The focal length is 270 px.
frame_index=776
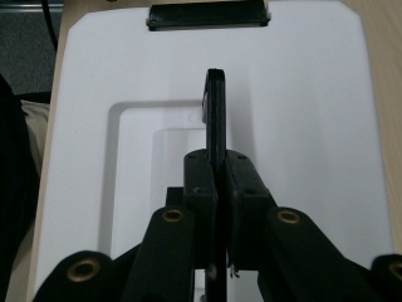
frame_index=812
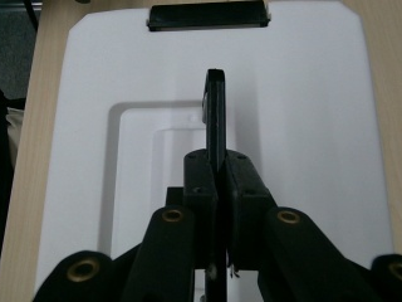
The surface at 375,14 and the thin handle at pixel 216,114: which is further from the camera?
The surface at 375,14.
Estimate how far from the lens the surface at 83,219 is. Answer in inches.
About 5.2in.
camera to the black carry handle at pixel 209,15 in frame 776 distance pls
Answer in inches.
About 5.7in.
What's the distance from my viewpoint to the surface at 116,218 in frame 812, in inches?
About 5.4in.
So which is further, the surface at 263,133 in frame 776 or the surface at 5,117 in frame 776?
The surface at 5,117 in frame 776.
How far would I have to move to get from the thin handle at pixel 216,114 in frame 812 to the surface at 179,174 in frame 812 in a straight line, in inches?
About 2.1in.
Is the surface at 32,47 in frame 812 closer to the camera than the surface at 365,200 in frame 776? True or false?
False.
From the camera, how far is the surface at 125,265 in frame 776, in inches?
About 2.4in.
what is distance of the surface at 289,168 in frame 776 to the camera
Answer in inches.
About 5.2in.
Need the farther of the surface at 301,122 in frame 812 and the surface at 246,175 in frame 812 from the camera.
The surface at 301,122 in frame 812.
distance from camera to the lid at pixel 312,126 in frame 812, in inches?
About 5.4in.
